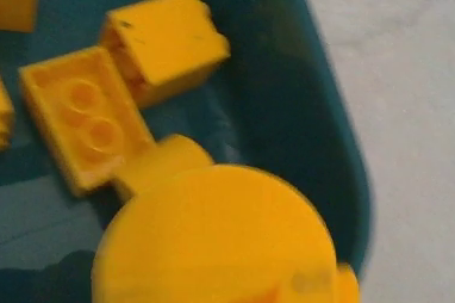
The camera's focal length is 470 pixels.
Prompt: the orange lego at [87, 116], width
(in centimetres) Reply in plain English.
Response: The orange lego at [87, 116] is roughly 3.4 centimetres across.

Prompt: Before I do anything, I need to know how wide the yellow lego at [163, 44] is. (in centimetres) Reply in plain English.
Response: Measured across, the yellow lego at [163, 44] comes to 4.4 centimetres.

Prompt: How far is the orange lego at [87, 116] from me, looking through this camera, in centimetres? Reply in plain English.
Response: The camera is separated from the orange lego at [87, 116] by 17.1 centimetres.

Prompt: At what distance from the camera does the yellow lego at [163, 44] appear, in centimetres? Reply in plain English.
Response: The camera is separated from the yellow lego at [163, 44] by 18.3 centimetres.

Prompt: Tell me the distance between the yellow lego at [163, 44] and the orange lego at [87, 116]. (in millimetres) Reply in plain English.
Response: The real-world distance between the yellow lego at [163, 44] and the orange lego at [87, 116] is approximately 41 millimetres.

